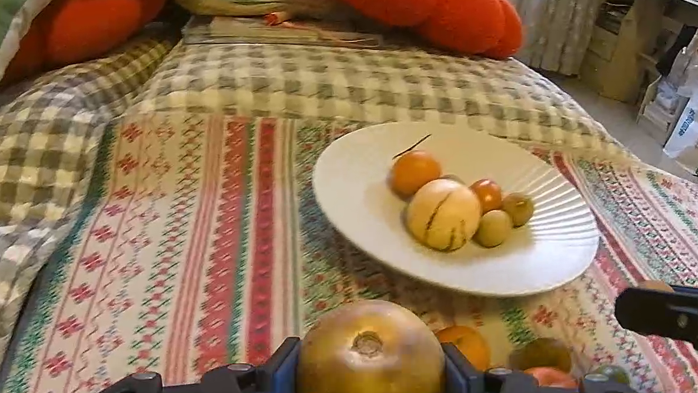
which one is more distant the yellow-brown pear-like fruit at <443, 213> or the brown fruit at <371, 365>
The yellow-brown pear-like fruit is farther.

